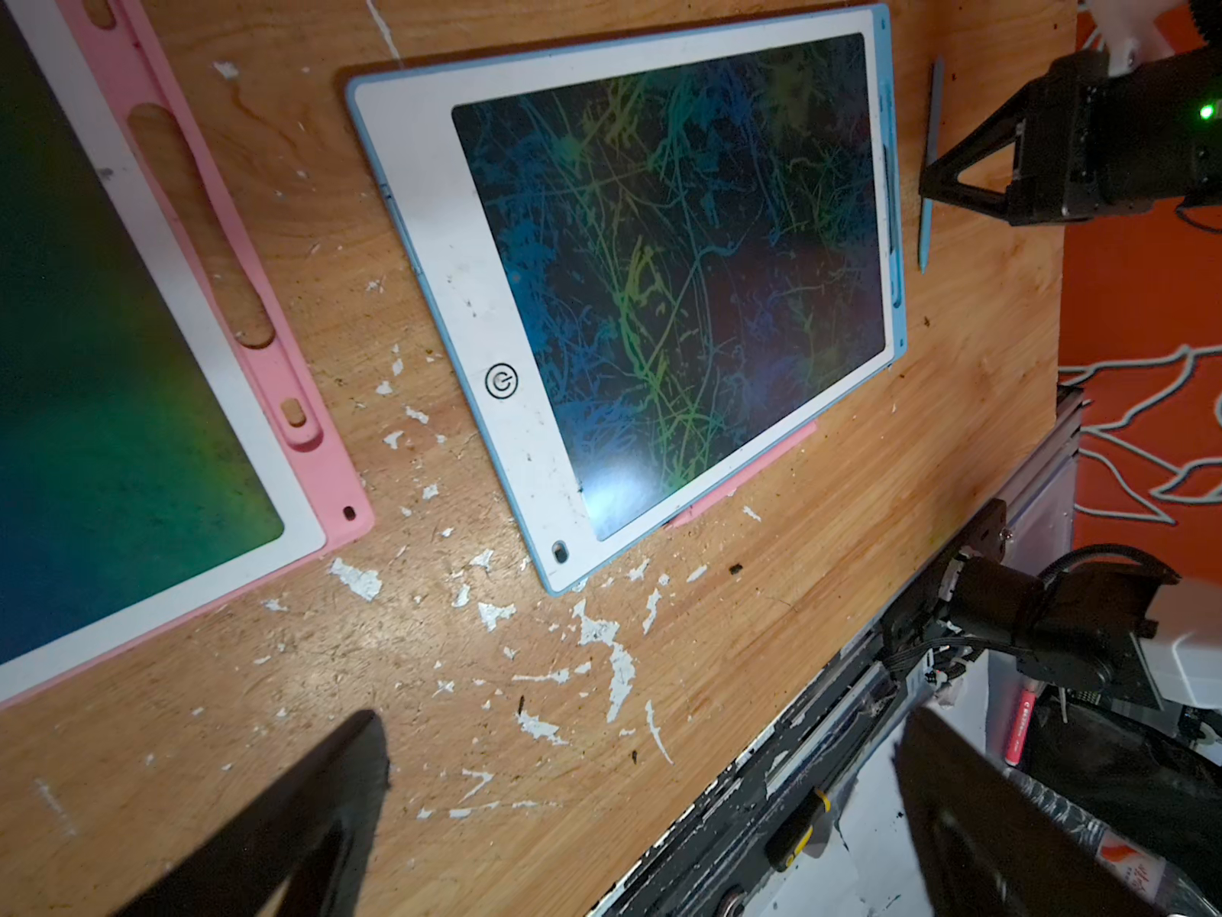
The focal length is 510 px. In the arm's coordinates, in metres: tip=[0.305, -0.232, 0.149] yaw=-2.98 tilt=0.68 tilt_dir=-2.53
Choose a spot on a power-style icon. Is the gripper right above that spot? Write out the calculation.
Power-style icon: pixel (499, 377)
Where the gripper would land: (444, 530)
Offset right in the image ~ 0.023 m
Offset up in the image ~ 0.054 m
Image right, in the arm's axes = (cos(yaw), sin(yaw)) = (cos(-2.98), sin(-2.98)) = (-0.987, -0.161)
Image up, in the arm's axes = (-sin(yaw), cos(yaw)) = (0.161, -0.987)
Move = offset right * image right + offset up * image up = 0.023 * (-0.987, -0.161) + 0.054 * (0.161, -0.987) = (-0.014, -0.057) m
Target = tip + move = (0.305, -0.232) + (-0.014, -0.057) = (0.291, -0.289) m
Distance to move = sqrt((-0.014)**2 + (-0.057)**2) = 0.059 m
Lined up (within 0.02 m)? 0.059 >= 0.02, so no
